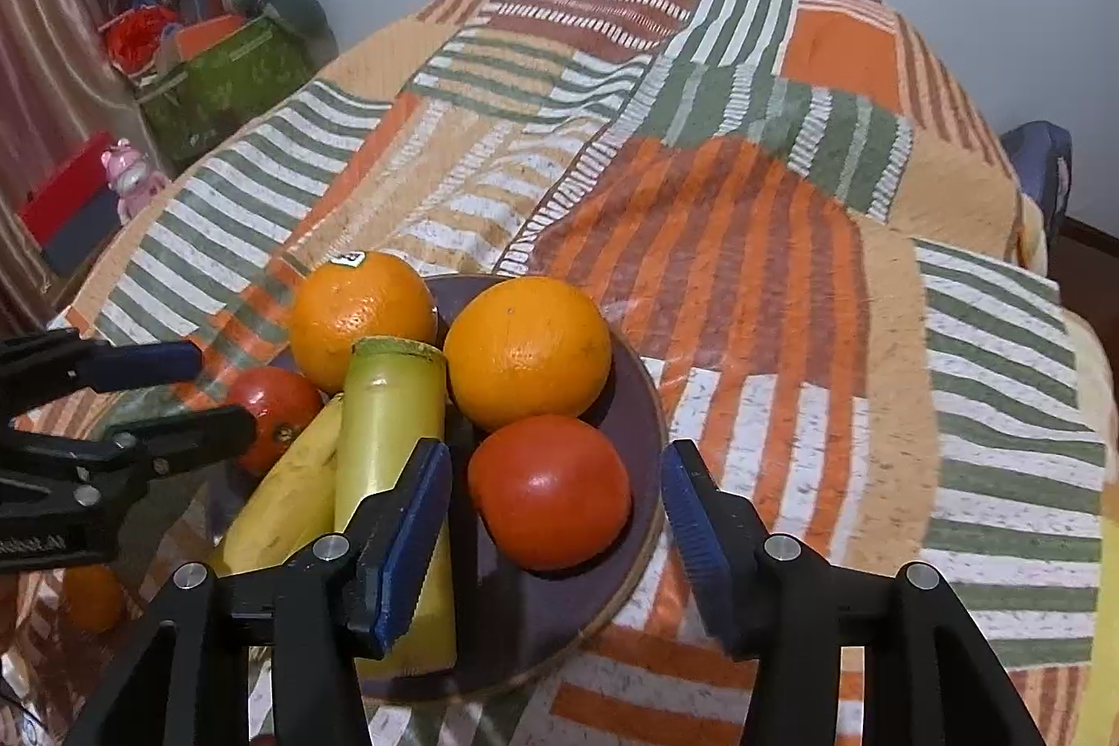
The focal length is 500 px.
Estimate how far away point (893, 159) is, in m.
0.28
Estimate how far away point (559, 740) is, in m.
0.11
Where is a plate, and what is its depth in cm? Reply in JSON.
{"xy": [519, 621], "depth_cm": 13.8}
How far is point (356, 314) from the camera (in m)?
0.18
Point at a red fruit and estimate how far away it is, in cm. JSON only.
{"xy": [547, 479], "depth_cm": 13.4}
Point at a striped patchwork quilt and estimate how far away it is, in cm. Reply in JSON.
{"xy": [756, 168], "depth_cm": 27.9}
